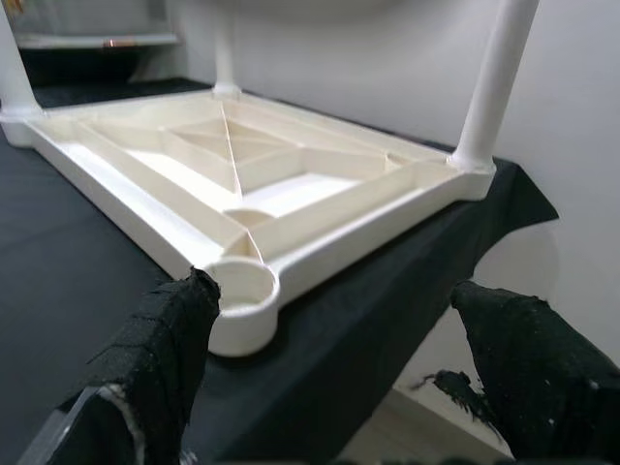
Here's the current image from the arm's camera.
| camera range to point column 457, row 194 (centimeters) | 46.2 |
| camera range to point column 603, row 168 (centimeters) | 56.8 |
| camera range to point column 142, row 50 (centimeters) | 91.5 |
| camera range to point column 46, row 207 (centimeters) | 39.1 |
